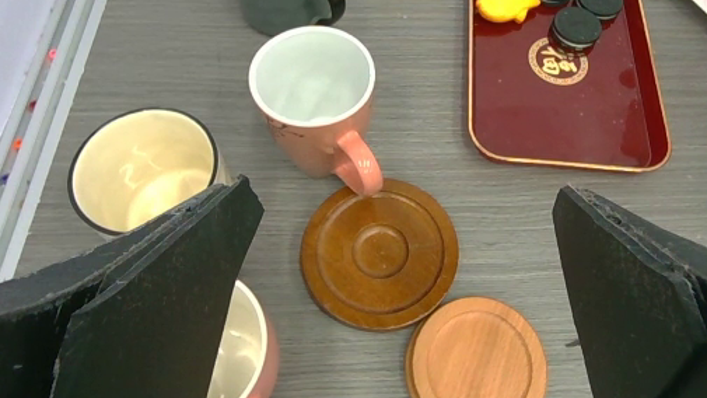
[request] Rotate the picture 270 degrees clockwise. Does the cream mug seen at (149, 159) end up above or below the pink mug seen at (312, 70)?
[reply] below
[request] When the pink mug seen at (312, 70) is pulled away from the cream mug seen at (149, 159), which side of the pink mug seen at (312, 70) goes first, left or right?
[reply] right
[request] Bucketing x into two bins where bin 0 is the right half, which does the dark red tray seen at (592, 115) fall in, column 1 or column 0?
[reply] column 0
